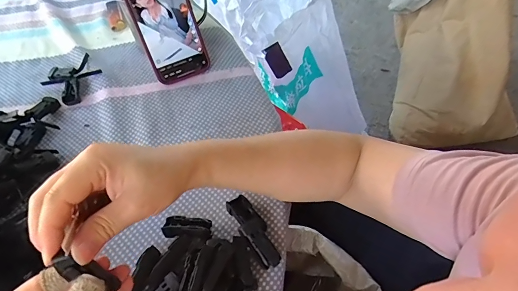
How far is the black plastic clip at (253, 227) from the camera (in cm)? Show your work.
Edges: (233, 199), (278, 264)
Physical size ≈ 7.7 cm
Size in the image = √((278 − 233)² + (264 − 199)²) = 79 px
Focal length ≈ 350 px
Depth = focal length × physical size ÷ size in the image = 350 × 7.7 ÷ 79 = 34.1 cm
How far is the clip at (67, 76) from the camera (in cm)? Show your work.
Edges: (99, 69), (68, 105)
Physical size ≈ 6.7 cm
Size in the image = √((99 − 68)² + (105 − 69)²) = 48 px
Depth = focal length × physical size ÷ size in the image = 350 × 6.7 ÷ 48 = 48.9 cm
